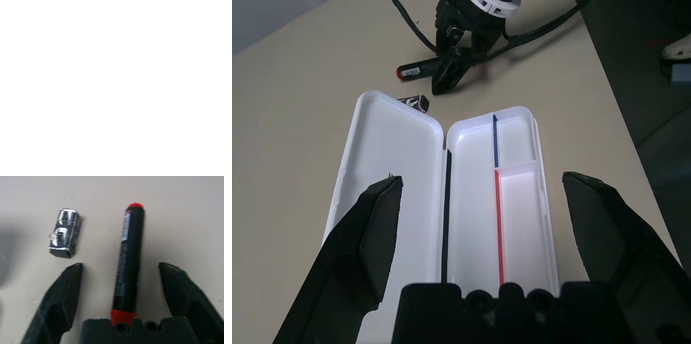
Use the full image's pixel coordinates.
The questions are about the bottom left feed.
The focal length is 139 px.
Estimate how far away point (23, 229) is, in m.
0.132
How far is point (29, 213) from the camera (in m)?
0.137
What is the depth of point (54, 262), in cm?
12.1
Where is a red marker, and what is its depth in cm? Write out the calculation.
Location: (128, 256)
Opposite edges: (118, 263), (140, 265)
Size in the image = sqrt((140 - 118)**2 + (265 - 263)**2) = 22 px
Actual size ~ 1.7 cm
Depth = focal length * actual size / size in the image = 139 * 1.7 / 22 = 10.7 cm
